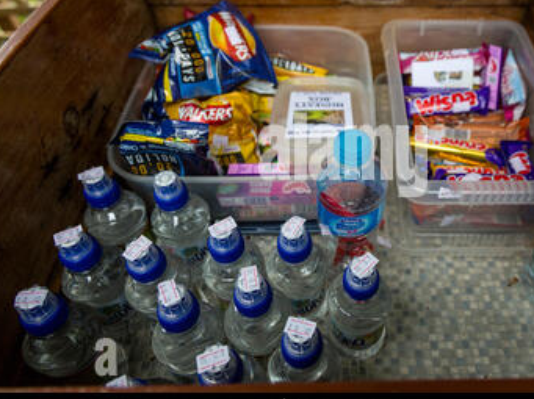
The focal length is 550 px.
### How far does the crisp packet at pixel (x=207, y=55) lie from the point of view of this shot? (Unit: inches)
28.7 in

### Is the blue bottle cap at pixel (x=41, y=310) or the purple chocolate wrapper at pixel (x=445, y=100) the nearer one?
the blue bottle cap

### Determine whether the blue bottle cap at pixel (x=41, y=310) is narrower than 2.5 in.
yes

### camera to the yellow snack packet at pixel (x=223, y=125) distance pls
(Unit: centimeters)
69.6 cm

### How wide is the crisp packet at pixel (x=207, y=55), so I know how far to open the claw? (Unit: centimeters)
11.0 cm

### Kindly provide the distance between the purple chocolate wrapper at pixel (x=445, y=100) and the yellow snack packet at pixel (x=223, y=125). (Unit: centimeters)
30.9 cm

